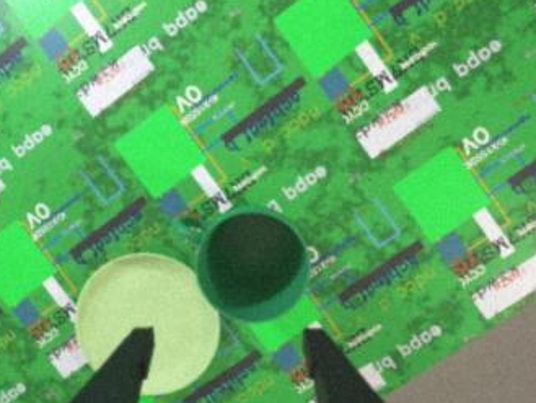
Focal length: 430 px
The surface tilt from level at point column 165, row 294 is 0 degrees.
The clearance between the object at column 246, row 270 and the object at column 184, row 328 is 2.3 centimeters.
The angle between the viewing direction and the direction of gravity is 6 degrees.
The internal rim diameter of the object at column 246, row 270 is 8.6 centimeters.
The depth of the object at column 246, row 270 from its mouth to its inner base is 9.3 centimeters.
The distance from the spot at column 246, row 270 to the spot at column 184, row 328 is 8.9 centimeters.
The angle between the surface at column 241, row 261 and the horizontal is 1 degree.
